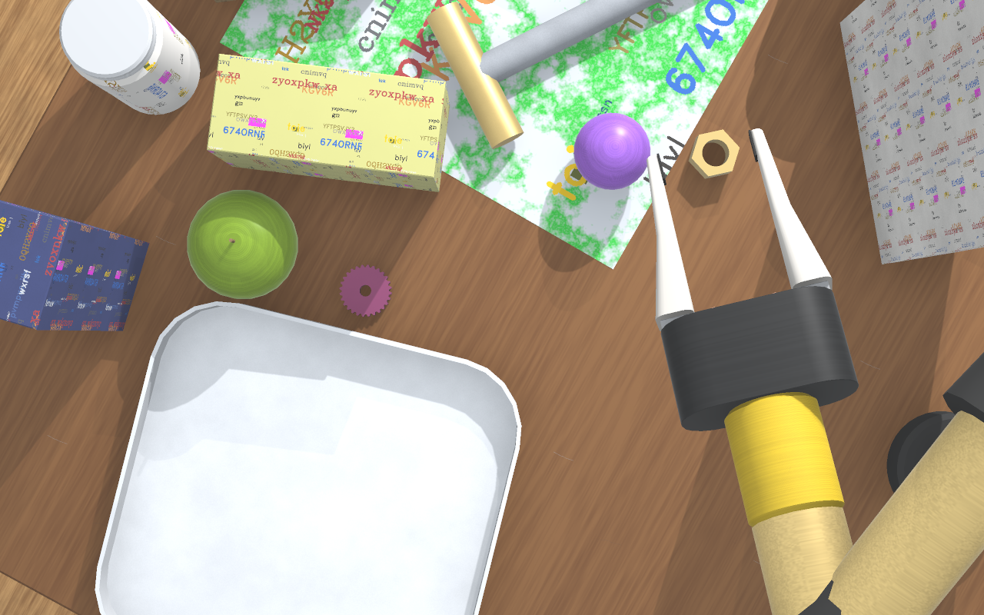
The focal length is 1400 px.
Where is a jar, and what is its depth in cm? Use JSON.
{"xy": [130, 53], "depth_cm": 92.3}
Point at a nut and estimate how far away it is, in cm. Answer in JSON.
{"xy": [725, 144], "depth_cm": 105.2}
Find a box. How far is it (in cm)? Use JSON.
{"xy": [64, 272], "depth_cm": 88.4}
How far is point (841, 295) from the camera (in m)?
1.06
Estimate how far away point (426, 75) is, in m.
1.07
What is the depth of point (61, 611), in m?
1.98
